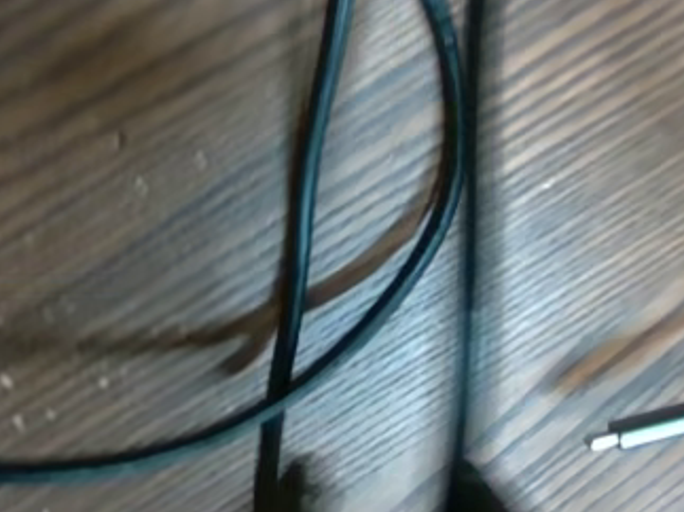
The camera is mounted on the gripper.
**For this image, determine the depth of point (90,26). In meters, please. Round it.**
0.13

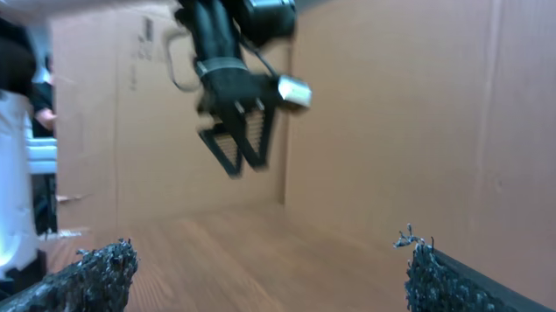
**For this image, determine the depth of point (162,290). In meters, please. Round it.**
0.56

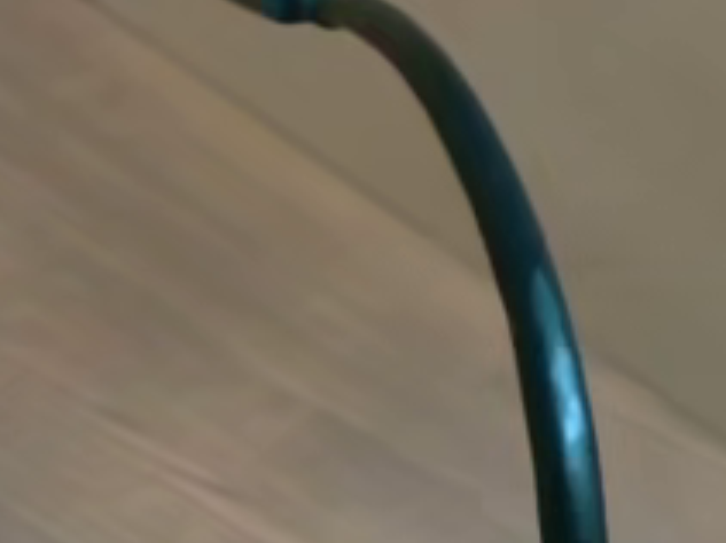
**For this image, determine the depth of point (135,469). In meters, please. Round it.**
0.68

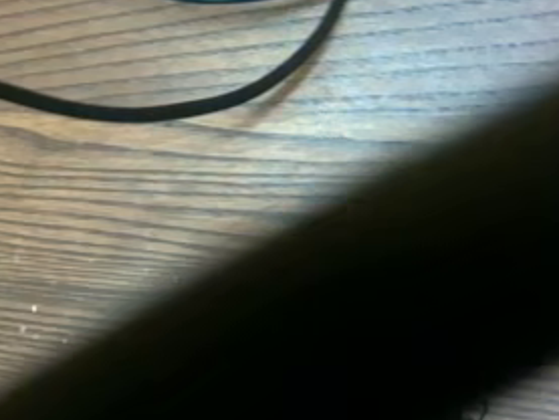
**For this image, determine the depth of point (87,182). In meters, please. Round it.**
0.27

